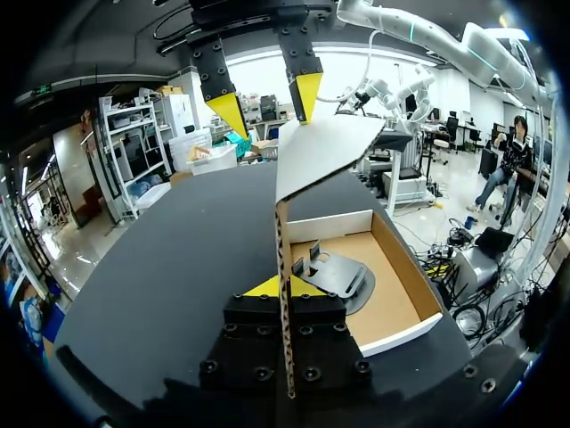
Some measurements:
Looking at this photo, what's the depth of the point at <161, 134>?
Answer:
3134 mm
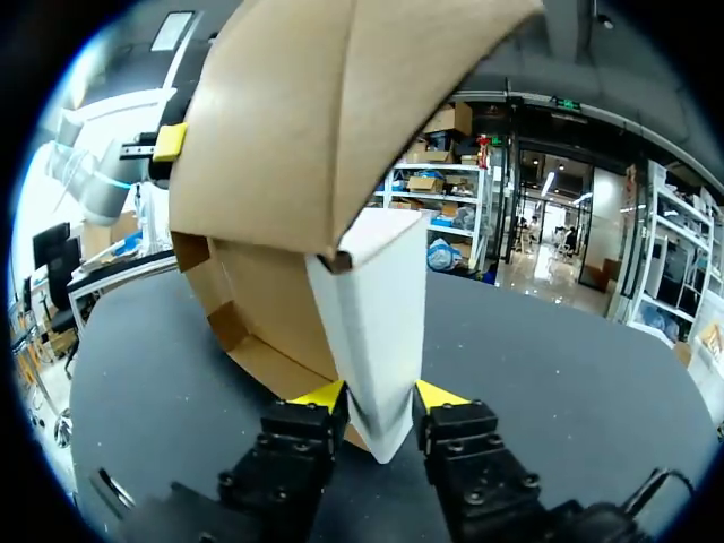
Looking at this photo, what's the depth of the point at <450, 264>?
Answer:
2344 mm
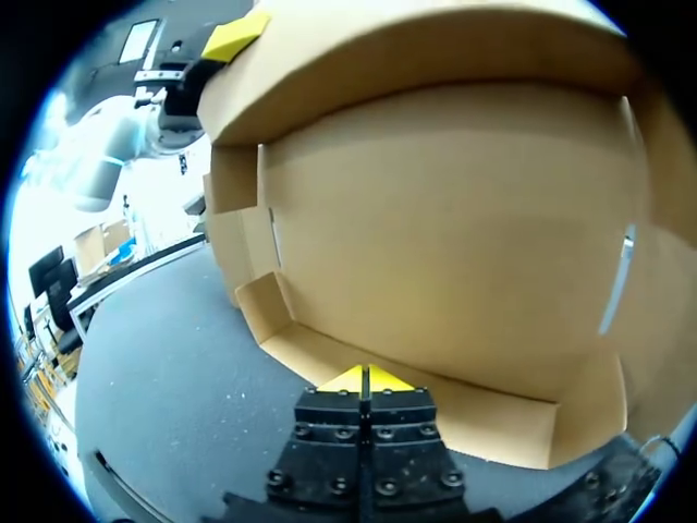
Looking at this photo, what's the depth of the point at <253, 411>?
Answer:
98 mm
